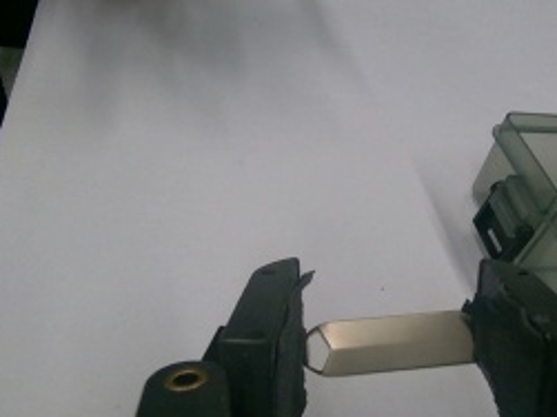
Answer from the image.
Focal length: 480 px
- What's the actual width across the small metal bar at pixel 389,340 in centimetres? Leave out the unit.
= 1.0
- How far away from the viewer does the small metal bar at pixel 389,340 sit in centimetres? Leave out the unit.
= 9.0
